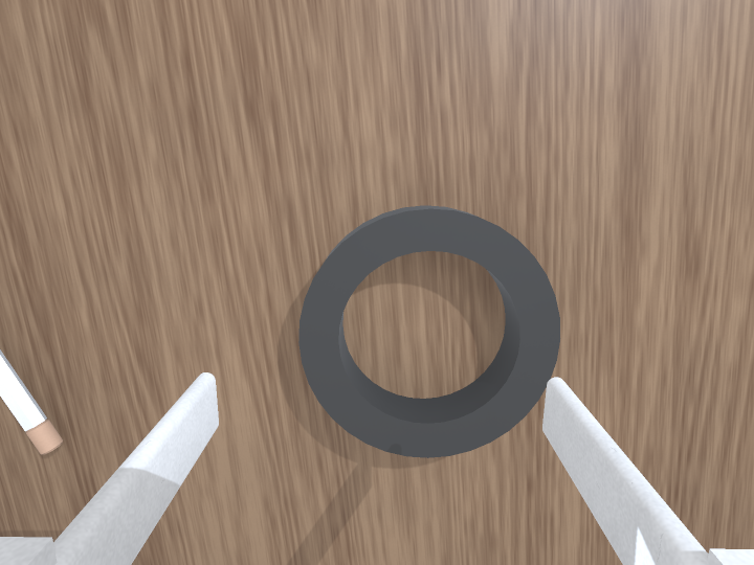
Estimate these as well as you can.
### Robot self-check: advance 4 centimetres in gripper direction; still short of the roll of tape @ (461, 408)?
Yes.

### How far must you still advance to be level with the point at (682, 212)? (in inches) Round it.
Approximately 4 inches.

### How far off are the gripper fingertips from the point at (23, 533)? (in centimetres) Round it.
Approximately 24 centimetres.

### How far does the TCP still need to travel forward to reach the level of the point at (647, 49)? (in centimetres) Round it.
Approximately 10 centimetres.

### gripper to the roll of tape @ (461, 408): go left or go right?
Right.

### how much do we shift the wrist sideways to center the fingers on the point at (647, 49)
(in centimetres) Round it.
Right: 11 centimetres.

